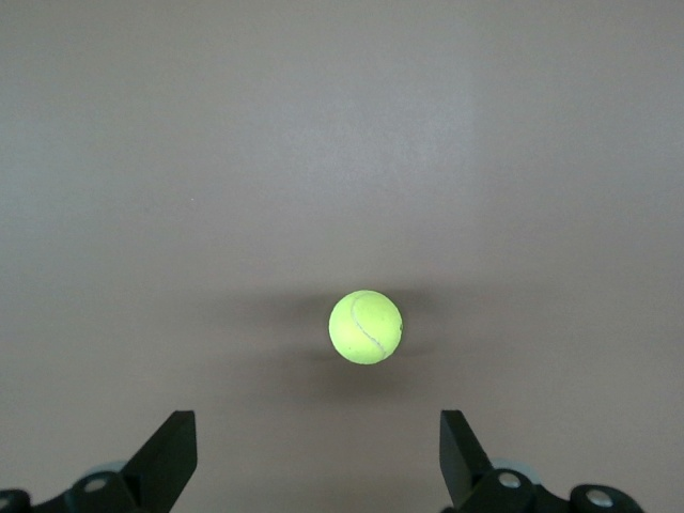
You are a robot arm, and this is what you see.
(1) Please tell me the depth of the point at (646, 374) as seen from the camera. Measure in cm.
Solution: Approximately 39.9 cm.
(2) What's the camera's distance to the point at (242, 166), in cm?
Solution: Approximately 38.3 cm.
(3) Please report the distance between the lens and the point at (230, 428). Measure in cm.
Solution: Approximately 41.9 cm.
(4) does the point at (98, 138) sit further than 53 cm away from the lens
Yes or no?
Solution: No.
(5) If I'm looking through this camera, how far away is the point at (125, 292), in cm?
Solution: Approximately 40.3 cm.
(6) At what distance from the camera does the point at (160, 421) appear, in cm?
Solution: Approximately 42.0 cm.
